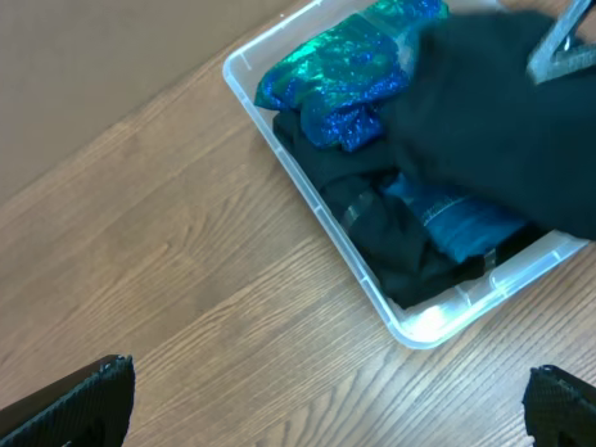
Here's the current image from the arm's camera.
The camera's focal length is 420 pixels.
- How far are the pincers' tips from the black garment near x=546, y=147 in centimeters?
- 24.8 centimeters
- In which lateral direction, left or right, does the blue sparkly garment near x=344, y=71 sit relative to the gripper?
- Right
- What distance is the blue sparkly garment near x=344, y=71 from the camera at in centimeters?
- 40.6 centimeters
